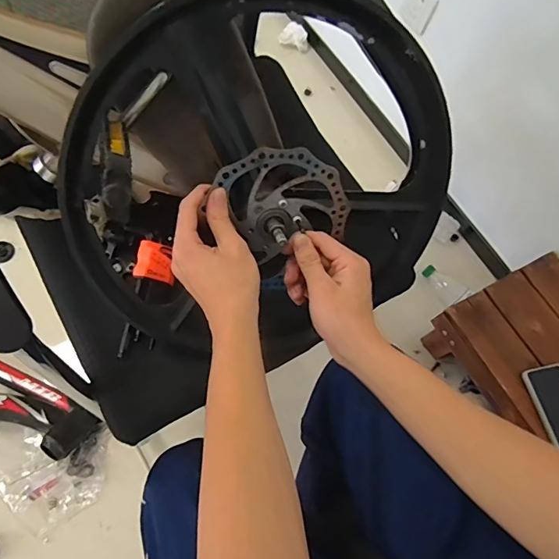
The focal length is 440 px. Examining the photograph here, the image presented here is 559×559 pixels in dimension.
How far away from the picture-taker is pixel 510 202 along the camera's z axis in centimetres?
106.6

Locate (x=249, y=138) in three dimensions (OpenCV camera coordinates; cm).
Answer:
(-3.2, -14.1, 44.3)

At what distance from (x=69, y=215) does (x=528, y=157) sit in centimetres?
93.8

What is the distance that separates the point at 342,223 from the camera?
18.09 inches

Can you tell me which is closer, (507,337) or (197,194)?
(197,194)

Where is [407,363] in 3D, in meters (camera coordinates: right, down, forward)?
(0.107, 0.071, 0.384)

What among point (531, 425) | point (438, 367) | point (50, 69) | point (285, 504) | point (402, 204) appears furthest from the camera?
point (438, 367)

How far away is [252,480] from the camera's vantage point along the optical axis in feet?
0.917

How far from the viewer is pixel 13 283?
3.437ft

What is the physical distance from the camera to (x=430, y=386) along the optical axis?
37.4cm

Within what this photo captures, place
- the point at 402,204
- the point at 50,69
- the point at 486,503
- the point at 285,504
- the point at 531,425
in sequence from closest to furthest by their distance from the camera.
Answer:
the point at 285,504, the point at 486,503, the point at 50,69, the point at 402,204, the point at 531,425

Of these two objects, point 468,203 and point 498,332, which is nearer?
point 498,332

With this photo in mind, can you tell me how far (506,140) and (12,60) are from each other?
3.136ft

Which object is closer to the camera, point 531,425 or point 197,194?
point 197,194

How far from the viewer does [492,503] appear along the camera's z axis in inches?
13.67

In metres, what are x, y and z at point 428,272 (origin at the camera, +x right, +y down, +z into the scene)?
(0.362, -0.016, 1.125)

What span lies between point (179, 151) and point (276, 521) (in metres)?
0.378

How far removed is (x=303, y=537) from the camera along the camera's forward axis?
0.918ft

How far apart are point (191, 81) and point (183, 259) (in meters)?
0.163

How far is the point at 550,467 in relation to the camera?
0.335 meters

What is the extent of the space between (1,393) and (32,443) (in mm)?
130

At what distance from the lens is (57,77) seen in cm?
42.2

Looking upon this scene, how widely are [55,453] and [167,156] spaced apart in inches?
26.02
